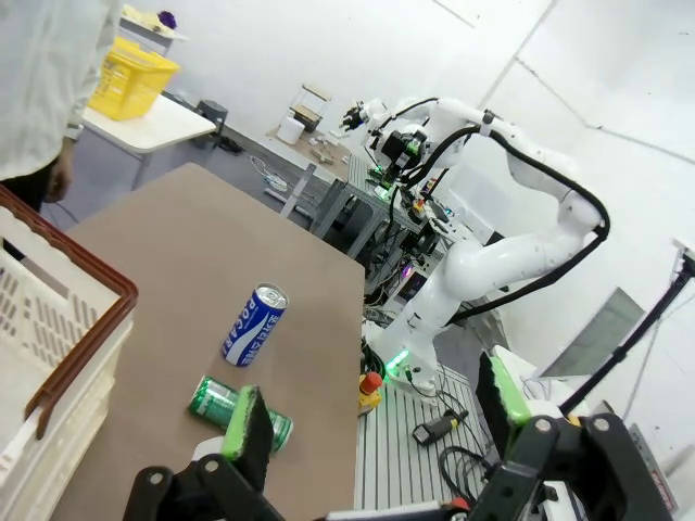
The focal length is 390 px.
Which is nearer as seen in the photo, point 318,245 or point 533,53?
point 318,245

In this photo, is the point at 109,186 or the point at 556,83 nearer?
the point at 109,186

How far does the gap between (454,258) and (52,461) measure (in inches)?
33.16

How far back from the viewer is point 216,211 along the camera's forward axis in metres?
0.900

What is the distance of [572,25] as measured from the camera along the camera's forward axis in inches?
106.53

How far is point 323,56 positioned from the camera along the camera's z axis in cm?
323.0

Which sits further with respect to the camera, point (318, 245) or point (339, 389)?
point (318, 245)

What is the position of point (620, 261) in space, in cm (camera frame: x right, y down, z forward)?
(187.1, -3.7, 226.1)

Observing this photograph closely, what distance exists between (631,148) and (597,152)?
1.467ft

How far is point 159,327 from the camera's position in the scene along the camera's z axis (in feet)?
1.756

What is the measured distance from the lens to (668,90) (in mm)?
2160

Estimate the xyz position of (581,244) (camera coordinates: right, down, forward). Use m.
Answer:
(0.531, -0.049, 0.789)

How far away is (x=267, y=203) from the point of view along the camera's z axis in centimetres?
325.2

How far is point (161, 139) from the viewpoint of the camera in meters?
1.043

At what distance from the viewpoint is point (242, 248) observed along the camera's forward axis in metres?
0.843

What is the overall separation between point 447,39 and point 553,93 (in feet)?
3.630

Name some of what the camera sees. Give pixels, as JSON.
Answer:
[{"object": "green can", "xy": [230, 404]}]

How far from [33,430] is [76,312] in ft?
0.535
